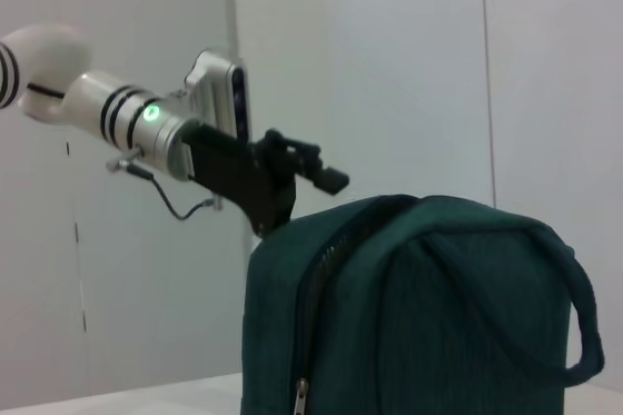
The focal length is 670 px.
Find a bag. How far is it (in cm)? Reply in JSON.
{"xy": [406, 355], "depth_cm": 36.5}
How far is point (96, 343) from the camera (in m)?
1.35
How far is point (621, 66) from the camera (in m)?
0.59
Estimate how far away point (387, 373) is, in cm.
36.4
